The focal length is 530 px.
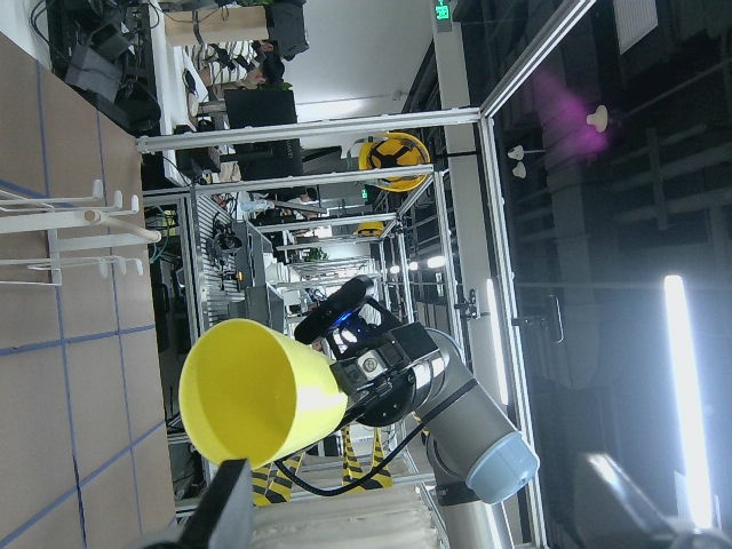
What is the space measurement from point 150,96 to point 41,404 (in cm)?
95.5

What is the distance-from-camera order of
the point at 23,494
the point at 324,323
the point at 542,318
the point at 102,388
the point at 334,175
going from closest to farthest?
1. the point at 324,323
2. the point at 23,494
3. the point at 102,388
4. the point at 542,318
5. the point at 334,175

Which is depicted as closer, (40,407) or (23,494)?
(23,494)

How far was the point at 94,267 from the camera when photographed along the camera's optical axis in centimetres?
101.9

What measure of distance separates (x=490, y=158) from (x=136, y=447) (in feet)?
3.569

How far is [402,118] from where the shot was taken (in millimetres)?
1396

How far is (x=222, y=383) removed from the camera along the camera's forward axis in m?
0.285

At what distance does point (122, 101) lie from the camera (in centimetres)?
124.9

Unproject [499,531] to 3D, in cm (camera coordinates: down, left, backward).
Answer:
(29.3, -15.0, -60.9)

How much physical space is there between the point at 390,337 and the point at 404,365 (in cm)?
4.0

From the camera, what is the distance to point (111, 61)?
3.700 ft

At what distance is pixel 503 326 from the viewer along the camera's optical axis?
138.9cm

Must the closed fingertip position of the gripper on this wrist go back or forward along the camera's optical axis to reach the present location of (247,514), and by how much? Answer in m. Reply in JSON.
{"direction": "back", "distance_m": 0.020}

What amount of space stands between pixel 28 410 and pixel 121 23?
31.66 inches

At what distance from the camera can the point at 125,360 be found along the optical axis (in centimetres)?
112.4

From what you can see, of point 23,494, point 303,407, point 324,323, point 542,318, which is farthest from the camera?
point 542,318

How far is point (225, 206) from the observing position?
248.1 centimetres

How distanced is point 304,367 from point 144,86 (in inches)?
54.56

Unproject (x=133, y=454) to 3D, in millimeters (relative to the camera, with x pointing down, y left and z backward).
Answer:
(373, 495, -1112)

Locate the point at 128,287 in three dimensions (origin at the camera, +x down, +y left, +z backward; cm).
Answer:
(2.4, 53.6, -118.3)

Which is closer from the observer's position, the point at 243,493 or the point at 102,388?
the point at 243,493

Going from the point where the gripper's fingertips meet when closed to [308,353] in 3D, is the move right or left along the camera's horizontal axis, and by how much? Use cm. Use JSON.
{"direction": "left", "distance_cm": 4.6}

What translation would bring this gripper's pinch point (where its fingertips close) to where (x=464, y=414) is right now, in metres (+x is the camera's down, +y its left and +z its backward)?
(0.077, -0.081, -0.358)

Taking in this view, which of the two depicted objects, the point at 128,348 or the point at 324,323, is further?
the point at 128,348

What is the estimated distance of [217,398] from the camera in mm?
283

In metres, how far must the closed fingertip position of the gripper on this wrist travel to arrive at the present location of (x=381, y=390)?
0.186

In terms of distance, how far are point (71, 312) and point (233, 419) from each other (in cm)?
76.5
